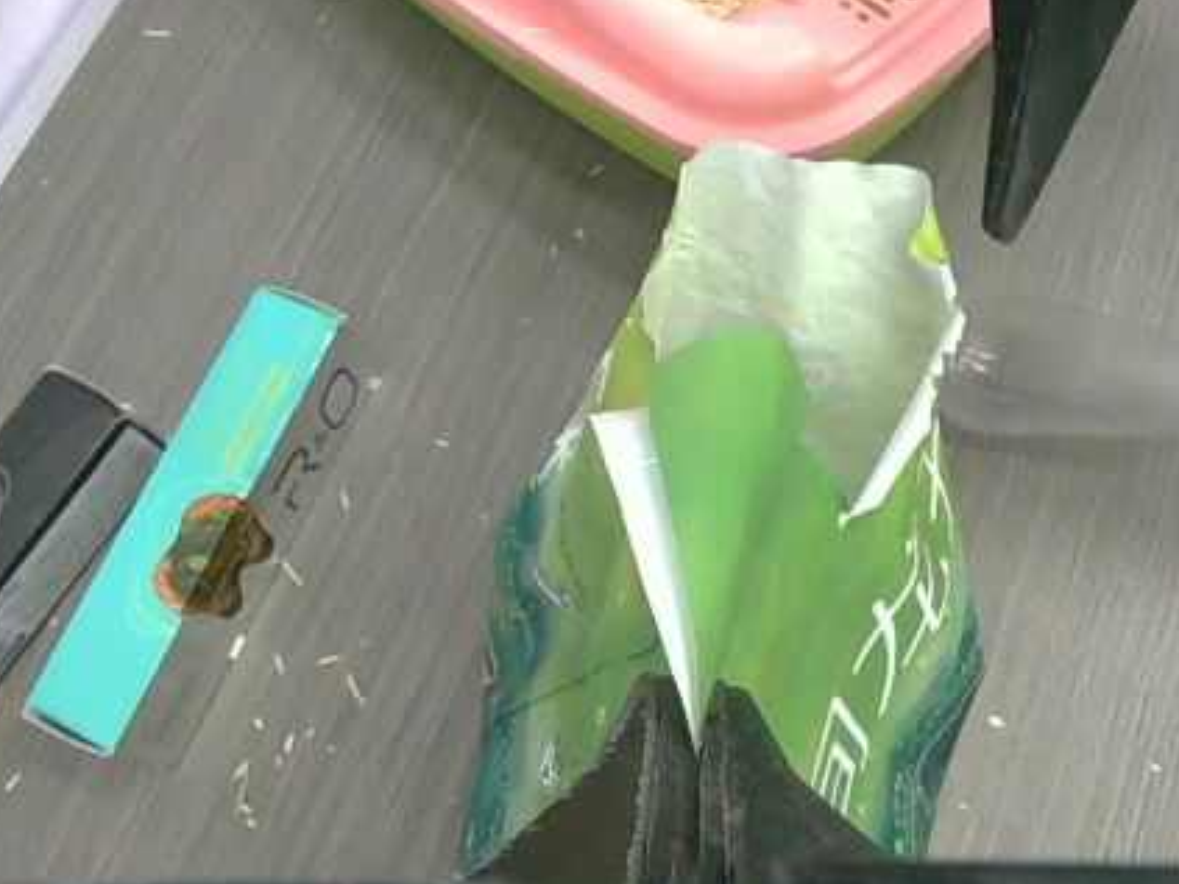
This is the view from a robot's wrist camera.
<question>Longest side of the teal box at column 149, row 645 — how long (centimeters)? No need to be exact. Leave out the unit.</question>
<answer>19</answer>
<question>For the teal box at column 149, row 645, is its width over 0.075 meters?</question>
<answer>No</answer>
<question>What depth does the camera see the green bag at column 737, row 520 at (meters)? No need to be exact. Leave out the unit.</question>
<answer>0.16</answer>
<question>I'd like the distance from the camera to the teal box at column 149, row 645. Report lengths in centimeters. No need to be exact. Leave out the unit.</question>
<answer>40</answer>
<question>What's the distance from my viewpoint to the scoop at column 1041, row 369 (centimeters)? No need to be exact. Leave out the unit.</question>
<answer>46</answer>
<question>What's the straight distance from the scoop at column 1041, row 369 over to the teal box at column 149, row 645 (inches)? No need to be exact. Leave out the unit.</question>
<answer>14</answer>
